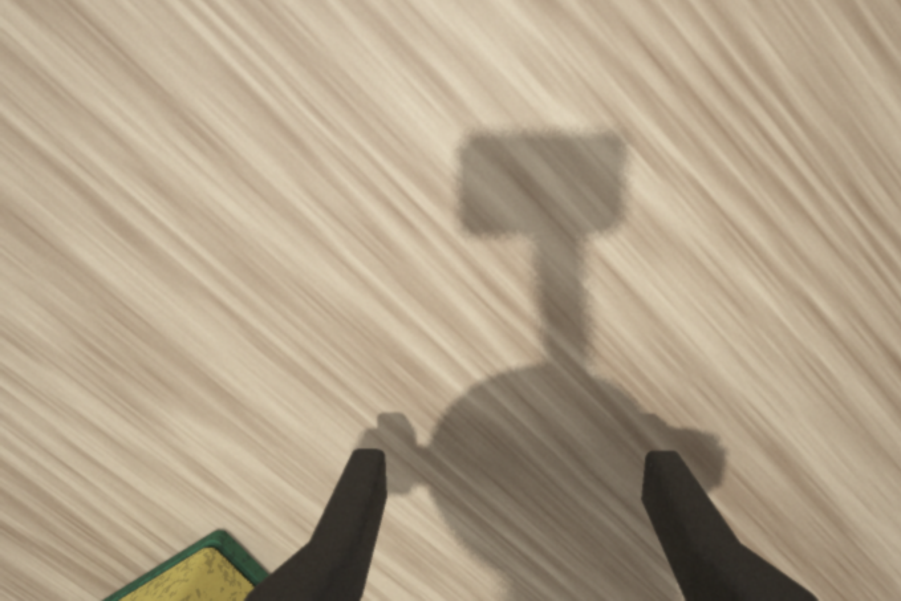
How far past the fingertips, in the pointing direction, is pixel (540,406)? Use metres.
0.023
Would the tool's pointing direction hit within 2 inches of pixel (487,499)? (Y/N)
Y
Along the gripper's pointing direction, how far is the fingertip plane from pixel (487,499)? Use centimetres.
2.3
